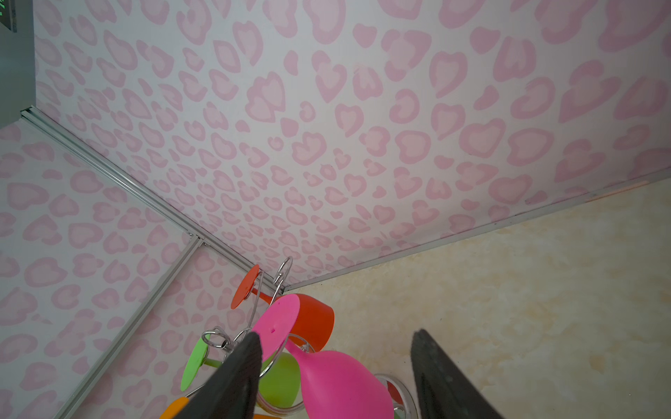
- Euclidean the surface at (290, 172)–the surface at (65, 99): 64 cm
- depth to the surface at (156, 277): 77 cm
- the surface at (65, 99) camera range: 63 cm
- viewer distance to the surface at (190, 333): 79 cm
- nearer to lens (the surface at (319, 379) / the surface at (290, 172)): The surface at (319, 379)
- lens-to-surface at (438, 382) distance: 7 cm
